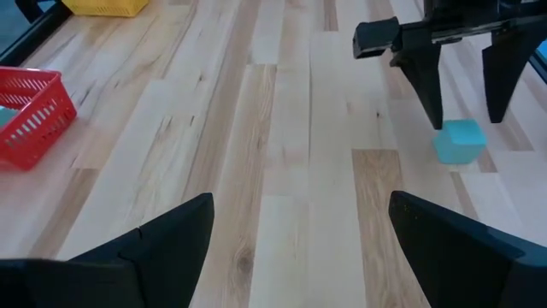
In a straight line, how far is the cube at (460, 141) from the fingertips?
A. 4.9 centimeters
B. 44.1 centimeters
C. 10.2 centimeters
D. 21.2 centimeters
D
